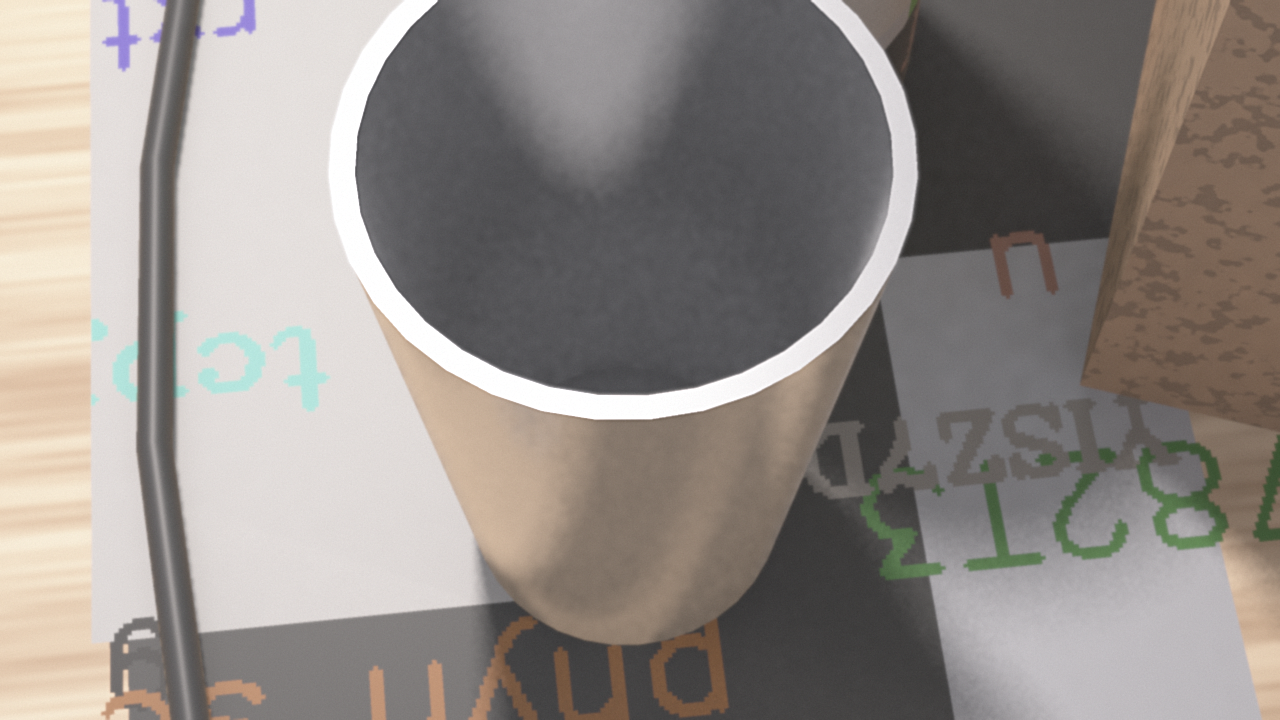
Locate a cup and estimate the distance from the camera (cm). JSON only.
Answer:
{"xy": [624, 275], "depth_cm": 37.3}

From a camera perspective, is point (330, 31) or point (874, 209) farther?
point (330, 31)

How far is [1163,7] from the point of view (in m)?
0.413

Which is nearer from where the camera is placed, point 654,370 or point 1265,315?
point 1265,315

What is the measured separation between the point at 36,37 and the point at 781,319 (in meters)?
0.163

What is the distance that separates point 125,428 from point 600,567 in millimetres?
103

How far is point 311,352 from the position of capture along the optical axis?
15.81 inches

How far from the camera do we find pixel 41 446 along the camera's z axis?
39.3 centimetres

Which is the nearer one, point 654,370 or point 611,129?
point 611,129

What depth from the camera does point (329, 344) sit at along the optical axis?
0.402 metres

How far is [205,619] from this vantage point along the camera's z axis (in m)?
0.379

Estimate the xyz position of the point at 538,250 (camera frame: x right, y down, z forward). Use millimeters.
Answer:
(-16, -17, 361)

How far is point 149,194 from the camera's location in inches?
16.10

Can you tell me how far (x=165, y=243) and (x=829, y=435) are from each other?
121 millimetres

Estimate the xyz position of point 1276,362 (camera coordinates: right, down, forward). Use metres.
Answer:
(0.103, 0.000, 0.375)

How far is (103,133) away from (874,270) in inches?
7.46

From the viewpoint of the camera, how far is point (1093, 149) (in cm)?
42.1

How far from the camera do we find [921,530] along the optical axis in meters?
0.387
